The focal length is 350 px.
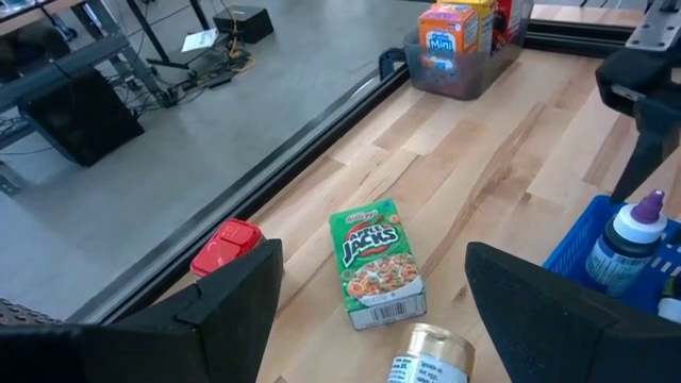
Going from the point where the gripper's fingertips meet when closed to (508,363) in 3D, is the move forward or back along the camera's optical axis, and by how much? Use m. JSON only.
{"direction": "back", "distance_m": 0.025}

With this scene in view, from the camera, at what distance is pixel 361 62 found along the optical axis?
2767 millimetres

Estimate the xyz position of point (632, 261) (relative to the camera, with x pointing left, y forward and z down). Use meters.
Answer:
(-0.218, 0.257, 0.051)

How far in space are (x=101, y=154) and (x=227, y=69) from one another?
51.64 inches

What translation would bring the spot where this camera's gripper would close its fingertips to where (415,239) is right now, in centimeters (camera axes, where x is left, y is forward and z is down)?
(-7.3, 28.6, 3.4)

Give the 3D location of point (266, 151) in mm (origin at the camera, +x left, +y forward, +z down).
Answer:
(498, 2237, -273)

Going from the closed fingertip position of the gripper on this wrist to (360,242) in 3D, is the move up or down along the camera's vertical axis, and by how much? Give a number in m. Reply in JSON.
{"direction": "down", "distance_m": 0.031}

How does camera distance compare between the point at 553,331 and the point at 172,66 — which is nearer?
the point at 553,331

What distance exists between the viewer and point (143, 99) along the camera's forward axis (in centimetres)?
308.2

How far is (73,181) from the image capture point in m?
2.491

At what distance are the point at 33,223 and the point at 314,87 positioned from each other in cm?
211.7

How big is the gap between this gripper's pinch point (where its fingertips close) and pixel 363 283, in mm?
226

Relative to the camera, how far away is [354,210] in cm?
39.2

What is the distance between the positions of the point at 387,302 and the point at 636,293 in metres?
0.222

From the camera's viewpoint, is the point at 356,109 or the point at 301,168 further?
the point at 356,109

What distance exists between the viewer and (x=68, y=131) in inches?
92.85

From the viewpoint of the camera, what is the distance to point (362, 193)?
463mm

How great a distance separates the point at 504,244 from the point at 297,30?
3646mm

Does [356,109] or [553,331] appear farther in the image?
[356,109]

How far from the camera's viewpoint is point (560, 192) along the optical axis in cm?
39.6

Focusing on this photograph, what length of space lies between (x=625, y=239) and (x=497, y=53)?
38.8 cm

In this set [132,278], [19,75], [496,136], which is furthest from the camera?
[19,75]

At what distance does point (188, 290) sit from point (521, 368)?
77 mm

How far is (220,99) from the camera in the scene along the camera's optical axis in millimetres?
2852

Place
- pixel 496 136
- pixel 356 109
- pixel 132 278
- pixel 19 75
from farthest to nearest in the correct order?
pixel 19 75 → pixel 132 278 → pixel 356 109 → pixel 496 136

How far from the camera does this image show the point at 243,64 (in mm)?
3248

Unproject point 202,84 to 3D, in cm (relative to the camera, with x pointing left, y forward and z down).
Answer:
(128.3, 312.9, -99.6)
